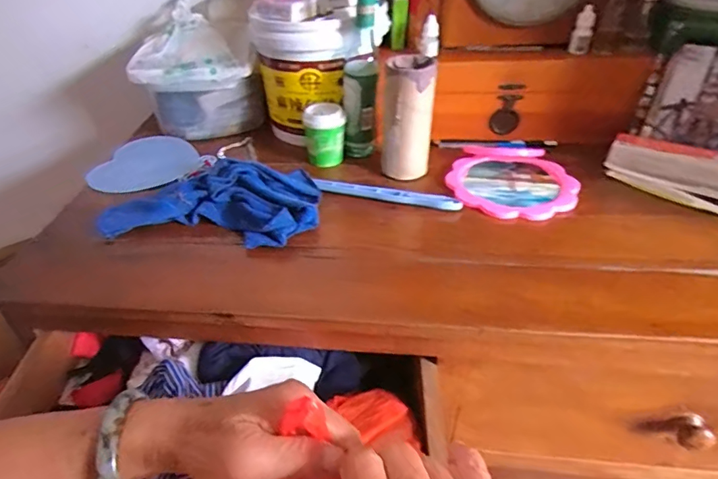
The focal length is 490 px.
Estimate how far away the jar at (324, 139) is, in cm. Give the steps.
Opposite edges: (322, 102), (329, 168)
Physical span ≈ 9.2 cm
Apparent span = √((329 - 322)² + (168 - 102)²) = 66 px
Depth = focal length · physical span / apparent span = 490 · 9.2 / 66 = 68.3 cm
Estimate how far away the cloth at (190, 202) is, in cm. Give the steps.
Opposite edges: (104, 210), (318, 224)
Physical span ≈ 26.1 cm
Apparent span = √((318 - 104)² + (224 - 210)²) = 214 px
Depth = focal length · physical span / apparent span = 490 · 26.1 / 214 = 59.8 cm
